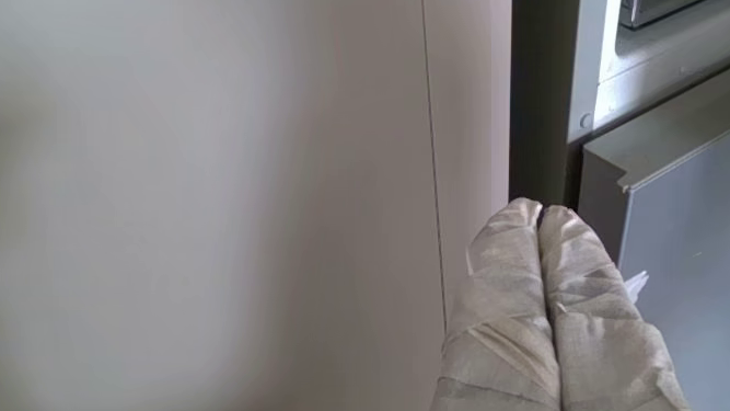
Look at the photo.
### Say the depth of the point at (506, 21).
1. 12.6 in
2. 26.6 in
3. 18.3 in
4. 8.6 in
3

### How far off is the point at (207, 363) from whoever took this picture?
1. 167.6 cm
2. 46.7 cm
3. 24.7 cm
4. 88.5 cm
2

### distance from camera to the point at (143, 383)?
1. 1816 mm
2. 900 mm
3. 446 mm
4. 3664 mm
3

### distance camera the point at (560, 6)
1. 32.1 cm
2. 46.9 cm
2

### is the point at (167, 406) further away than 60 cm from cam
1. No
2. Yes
1

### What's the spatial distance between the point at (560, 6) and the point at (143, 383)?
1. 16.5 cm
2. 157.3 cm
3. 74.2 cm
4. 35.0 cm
4

